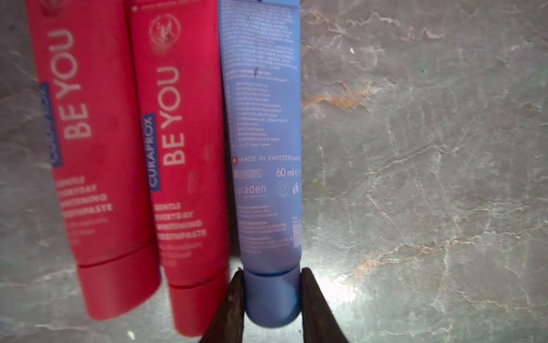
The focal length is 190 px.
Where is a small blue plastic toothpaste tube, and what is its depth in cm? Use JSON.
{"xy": [259, 26], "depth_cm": 8.5}
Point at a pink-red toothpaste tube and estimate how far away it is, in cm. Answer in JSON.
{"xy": [78, 30], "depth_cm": 7.5}
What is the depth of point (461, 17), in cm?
11.9
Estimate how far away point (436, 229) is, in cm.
13.1
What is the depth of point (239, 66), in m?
0.09
